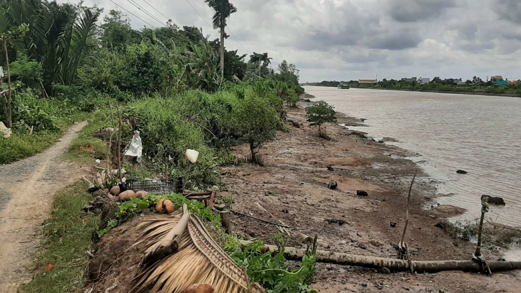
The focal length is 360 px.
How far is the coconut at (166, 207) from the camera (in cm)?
435.9
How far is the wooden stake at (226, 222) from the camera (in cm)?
546.1
